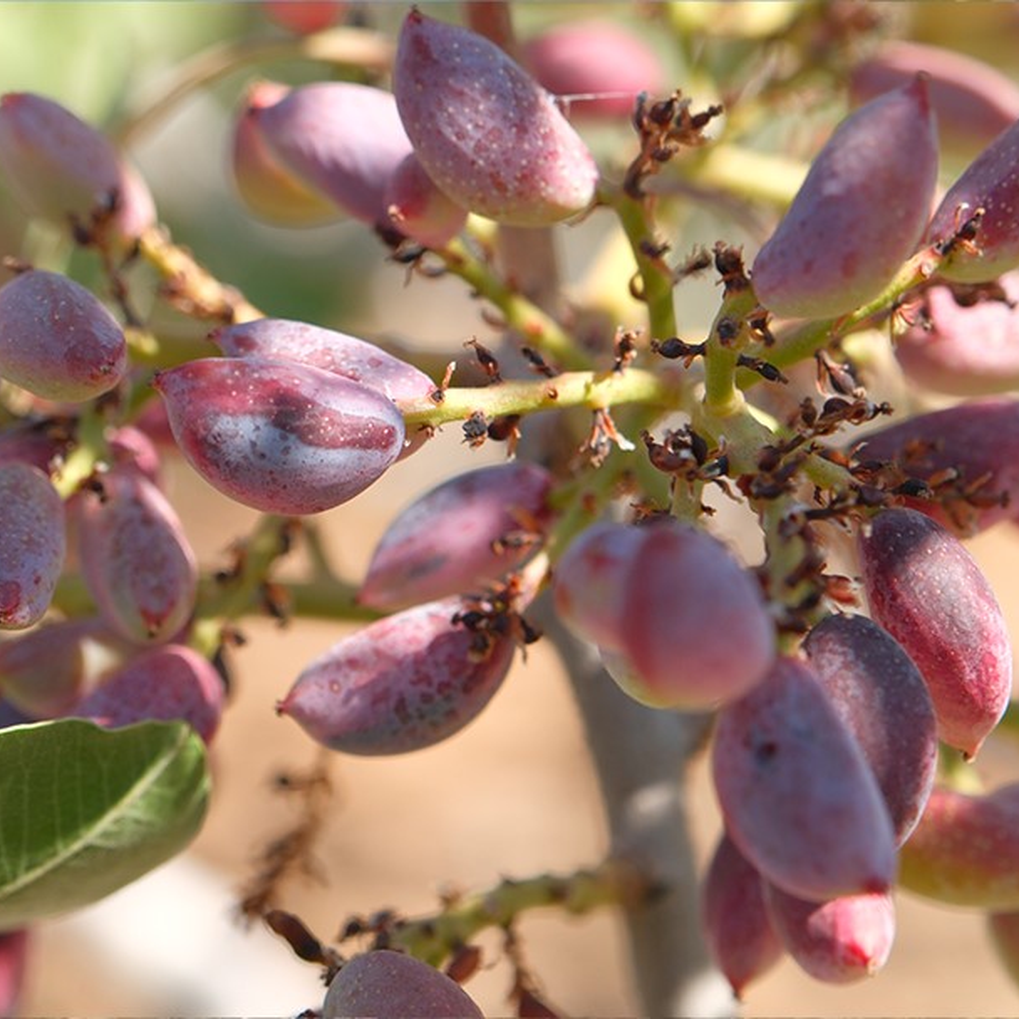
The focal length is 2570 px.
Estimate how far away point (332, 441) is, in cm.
23.9
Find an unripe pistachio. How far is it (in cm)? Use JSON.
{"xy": [280, 431], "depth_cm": 23.7}
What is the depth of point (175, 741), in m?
0.265
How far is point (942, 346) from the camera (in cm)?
27.6
